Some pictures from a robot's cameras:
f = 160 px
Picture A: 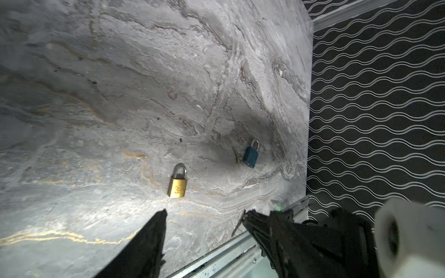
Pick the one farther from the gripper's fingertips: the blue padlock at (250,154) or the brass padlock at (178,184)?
the blue padlock
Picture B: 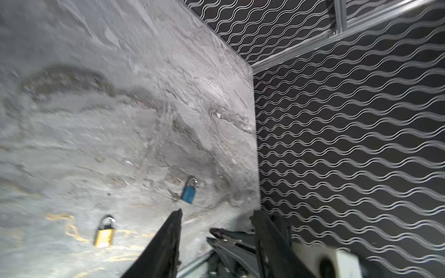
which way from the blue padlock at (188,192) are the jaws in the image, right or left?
right
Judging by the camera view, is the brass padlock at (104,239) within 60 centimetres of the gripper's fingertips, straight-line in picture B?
yes
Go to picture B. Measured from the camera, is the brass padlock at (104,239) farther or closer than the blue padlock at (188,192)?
closer
